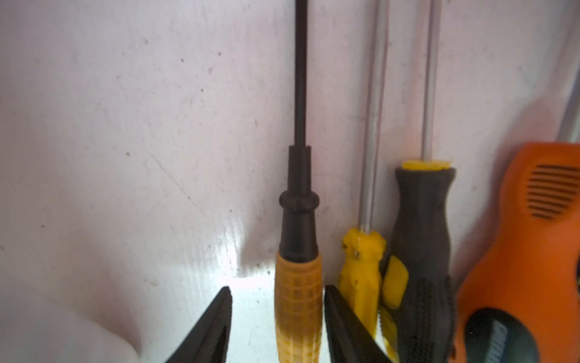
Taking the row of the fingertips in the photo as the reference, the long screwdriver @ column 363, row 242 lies above it.
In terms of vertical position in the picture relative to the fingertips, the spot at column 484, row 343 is further down.
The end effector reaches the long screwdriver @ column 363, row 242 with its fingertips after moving 1.2 inches right, 1.3 inches up and 0.1 inches back.
